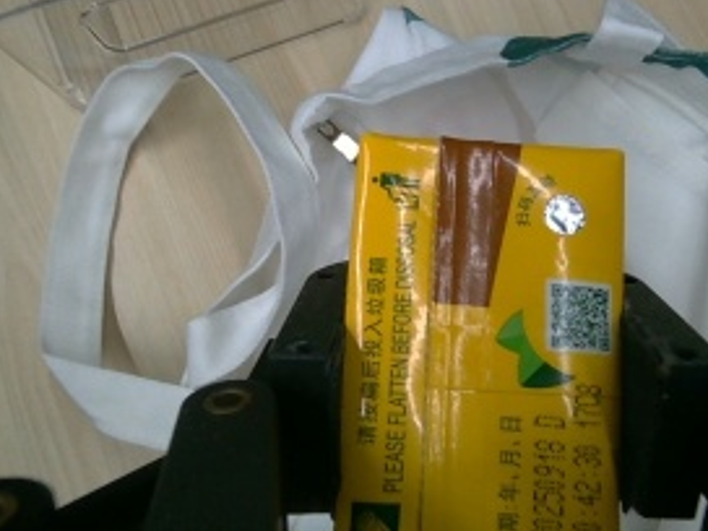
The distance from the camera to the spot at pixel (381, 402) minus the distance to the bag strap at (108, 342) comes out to -20 centimetres.
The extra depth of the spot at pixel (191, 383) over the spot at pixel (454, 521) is 15 centimetres.
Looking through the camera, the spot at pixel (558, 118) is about 25 centimetres away.
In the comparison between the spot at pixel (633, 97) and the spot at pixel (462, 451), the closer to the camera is the spot at pixel (462, 451).
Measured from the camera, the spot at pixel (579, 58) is 22 centimetres away.
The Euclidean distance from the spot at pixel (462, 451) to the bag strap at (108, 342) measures 24 centimetres.
